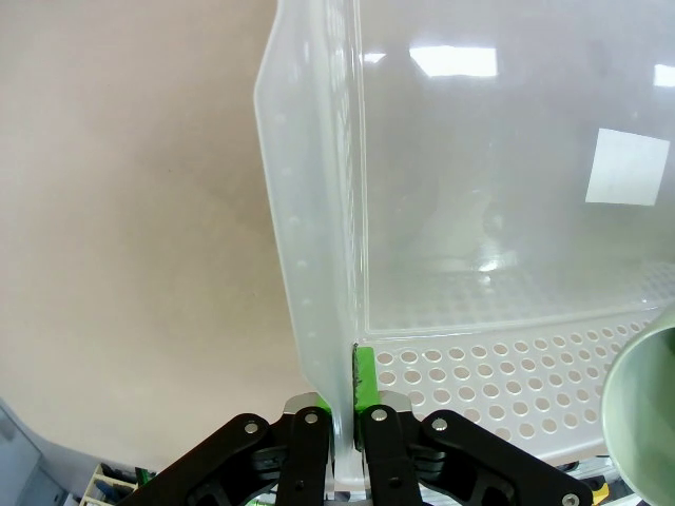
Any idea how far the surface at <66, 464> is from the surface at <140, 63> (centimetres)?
approximately 397.8 cm
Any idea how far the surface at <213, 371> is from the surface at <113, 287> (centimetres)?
approximately 8.4 cm
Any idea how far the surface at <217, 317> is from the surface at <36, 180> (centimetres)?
approximately 13.8 cm
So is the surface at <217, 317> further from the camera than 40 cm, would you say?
no
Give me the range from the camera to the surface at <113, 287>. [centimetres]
approximately 20.5 cm
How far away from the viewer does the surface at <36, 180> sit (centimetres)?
approximately 16.9 cm
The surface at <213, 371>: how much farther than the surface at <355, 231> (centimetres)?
approximately 5.7 cm
